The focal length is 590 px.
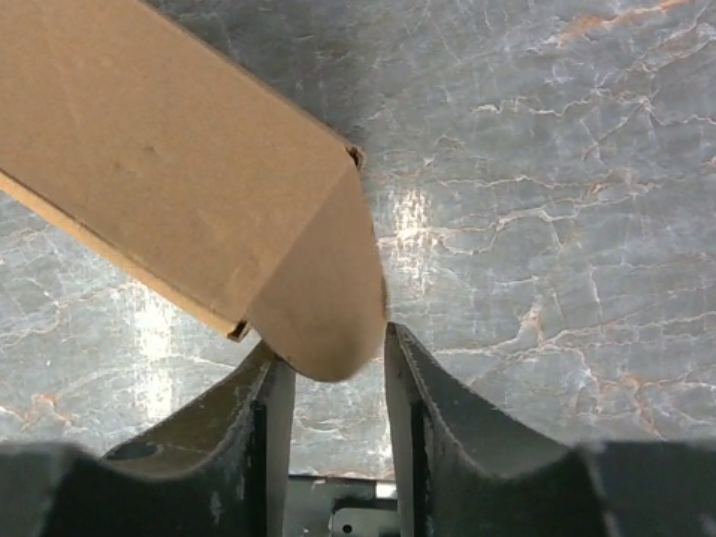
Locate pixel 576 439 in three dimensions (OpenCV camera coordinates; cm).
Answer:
(13.4, 10.4, 35.9)

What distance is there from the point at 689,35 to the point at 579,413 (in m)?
0.223

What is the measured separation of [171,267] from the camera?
0.146 meters

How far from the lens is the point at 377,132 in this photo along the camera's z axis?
32.4 cm

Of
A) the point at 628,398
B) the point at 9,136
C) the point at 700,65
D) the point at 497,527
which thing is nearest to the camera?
the point at 497,527

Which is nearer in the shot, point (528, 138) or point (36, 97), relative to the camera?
point (36, 97)

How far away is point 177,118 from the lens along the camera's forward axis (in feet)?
0.506

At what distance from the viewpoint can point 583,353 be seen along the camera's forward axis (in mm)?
349

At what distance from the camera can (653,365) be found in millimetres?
351

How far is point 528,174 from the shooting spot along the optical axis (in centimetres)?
32.9

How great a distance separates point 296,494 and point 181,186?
26.8 cm

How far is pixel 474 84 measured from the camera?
1.050ft

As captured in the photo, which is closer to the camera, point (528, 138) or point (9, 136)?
point (9, 136)

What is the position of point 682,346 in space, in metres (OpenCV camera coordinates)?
(0.193, 0.046, 0.348)

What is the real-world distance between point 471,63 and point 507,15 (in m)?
0.031

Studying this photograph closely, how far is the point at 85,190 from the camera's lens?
147 mm

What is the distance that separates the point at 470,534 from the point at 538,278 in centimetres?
28.7

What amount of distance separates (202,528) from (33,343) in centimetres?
33.0

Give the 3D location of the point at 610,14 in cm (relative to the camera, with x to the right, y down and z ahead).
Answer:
(13.6, -13.7, 31.4)

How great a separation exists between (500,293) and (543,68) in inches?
5.02

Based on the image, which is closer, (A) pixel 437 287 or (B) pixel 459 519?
(B) pixel 459 519

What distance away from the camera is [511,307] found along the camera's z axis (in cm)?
34.4

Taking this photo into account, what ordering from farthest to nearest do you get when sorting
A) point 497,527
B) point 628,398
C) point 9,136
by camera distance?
point 628,398 > point 9,136 > point 497,527
